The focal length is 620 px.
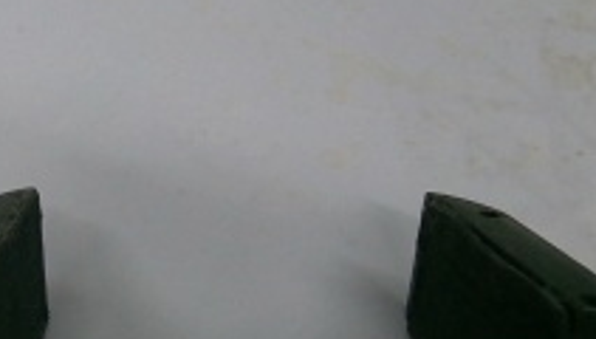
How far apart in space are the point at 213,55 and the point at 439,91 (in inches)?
1.94

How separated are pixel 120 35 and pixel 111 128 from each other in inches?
1.03

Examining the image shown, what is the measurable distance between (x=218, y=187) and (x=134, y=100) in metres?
0.027

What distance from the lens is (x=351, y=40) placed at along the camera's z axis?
146 mm

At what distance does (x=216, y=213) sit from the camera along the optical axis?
4.56 inches

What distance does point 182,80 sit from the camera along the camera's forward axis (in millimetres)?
132

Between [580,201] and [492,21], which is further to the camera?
[492,21]

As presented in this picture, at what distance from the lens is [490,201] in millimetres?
128

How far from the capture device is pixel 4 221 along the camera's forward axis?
76mm

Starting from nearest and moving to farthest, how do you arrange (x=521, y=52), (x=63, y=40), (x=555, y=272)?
(x=555, y=272), (x=63, y=40), (x=521, y=52)

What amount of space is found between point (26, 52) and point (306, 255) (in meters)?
0.075

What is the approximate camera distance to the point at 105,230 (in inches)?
4.31

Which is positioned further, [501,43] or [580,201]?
[501,43]

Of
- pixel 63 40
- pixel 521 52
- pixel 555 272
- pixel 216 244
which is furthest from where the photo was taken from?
pixel 521 52

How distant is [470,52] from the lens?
15.0 centimetres

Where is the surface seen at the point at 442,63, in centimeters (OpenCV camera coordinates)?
(3.1, -2.3, 14.7)

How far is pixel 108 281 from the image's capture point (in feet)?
0.342

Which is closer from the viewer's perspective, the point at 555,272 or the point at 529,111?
the point at 555,272

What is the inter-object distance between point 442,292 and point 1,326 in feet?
0.194

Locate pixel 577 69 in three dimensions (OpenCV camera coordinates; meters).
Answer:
(0.060, -0.022, 0.152)

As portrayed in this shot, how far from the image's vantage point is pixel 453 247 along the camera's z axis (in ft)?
0.288

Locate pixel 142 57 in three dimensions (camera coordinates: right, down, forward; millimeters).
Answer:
(-34, -25, 133)
